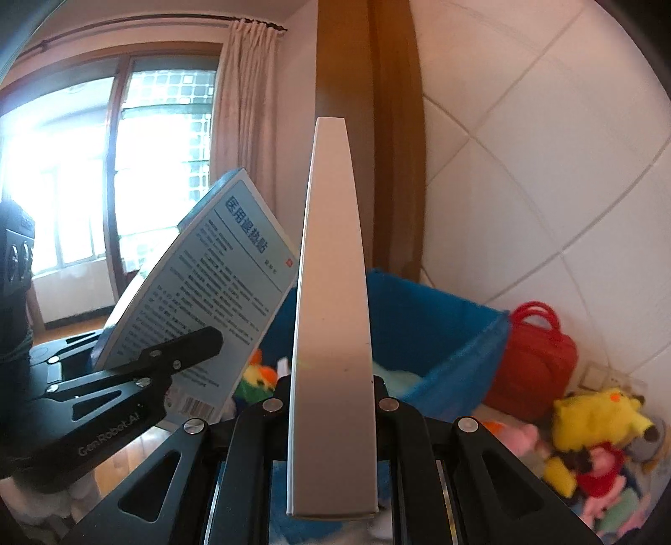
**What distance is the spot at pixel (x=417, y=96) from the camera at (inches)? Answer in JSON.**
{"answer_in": 23.5}

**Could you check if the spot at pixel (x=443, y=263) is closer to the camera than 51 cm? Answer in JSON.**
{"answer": false}

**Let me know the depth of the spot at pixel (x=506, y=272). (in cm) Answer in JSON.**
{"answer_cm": 60.1}

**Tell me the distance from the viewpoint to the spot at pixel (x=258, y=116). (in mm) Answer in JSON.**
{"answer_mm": 1190}

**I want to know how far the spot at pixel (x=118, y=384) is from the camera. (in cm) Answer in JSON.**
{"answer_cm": 7.9}

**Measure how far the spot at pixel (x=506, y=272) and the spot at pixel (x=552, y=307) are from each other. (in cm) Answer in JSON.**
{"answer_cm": 17.2}

